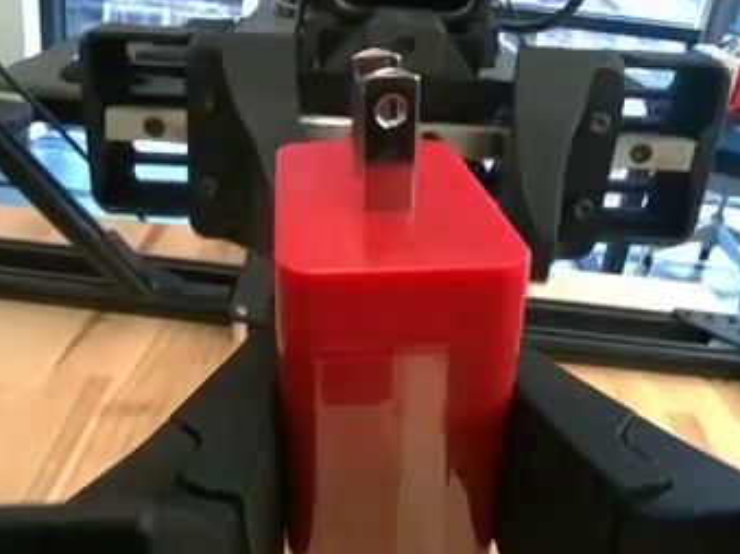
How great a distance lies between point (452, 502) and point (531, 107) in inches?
4.16

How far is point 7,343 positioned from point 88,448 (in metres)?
0.132

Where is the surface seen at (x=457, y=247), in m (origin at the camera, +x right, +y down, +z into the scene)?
(0.009, -0.003, 0.075)

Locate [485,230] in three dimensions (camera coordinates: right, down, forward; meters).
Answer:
(0.013, -0.005, 0.080)

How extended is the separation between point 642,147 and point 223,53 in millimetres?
119

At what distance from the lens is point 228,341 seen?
21.34 inches

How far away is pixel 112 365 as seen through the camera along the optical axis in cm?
49.2

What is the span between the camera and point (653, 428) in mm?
75

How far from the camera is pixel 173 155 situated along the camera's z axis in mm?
204

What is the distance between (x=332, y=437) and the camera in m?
0.077

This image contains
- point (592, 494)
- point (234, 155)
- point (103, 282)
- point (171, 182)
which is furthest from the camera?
point (103, 282)

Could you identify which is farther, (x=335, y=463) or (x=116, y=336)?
(x=116, y=336)

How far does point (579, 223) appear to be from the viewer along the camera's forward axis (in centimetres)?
19.3

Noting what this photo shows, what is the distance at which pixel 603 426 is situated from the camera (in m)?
0.075

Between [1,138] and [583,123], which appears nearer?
[583,123]

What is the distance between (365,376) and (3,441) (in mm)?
409

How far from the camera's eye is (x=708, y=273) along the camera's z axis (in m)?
3.029

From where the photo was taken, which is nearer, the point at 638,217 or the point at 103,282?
the point at 638,217

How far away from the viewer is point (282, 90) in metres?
0.164

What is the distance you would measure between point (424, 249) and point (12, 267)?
59.4 centimetres

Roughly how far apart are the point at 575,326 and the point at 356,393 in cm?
57.8

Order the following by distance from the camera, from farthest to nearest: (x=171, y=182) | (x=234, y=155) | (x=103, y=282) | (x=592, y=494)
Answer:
1. (x=103, y=282)
2. (x=171, y=182)
3. (x=234, y=155)
4. (x=592, y=494)

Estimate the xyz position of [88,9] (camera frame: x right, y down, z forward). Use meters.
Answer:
(-1.353, -1.283, 3.228)
